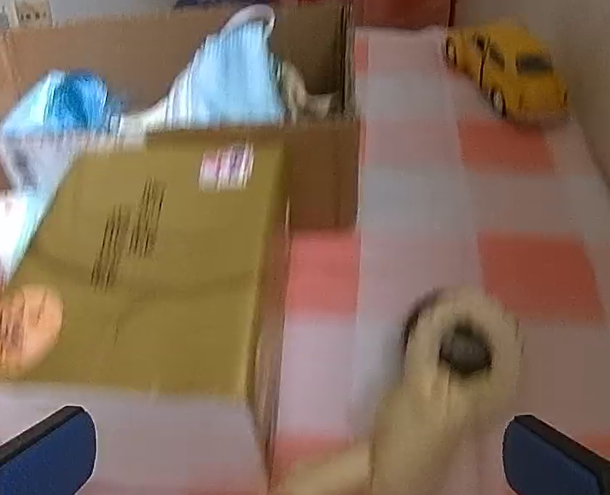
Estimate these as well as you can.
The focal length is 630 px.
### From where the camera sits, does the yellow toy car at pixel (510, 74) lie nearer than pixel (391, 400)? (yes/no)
No

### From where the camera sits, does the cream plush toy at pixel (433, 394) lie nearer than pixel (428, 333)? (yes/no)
Yes

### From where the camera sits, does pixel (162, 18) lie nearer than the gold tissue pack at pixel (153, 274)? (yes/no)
No

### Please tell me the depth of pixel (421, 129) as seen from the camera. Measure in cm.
37.7 cm

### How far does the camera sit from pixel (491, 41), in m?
0.389 m

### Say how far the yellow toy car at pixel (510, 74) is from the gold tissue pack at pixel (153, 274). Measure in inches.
10.7 in

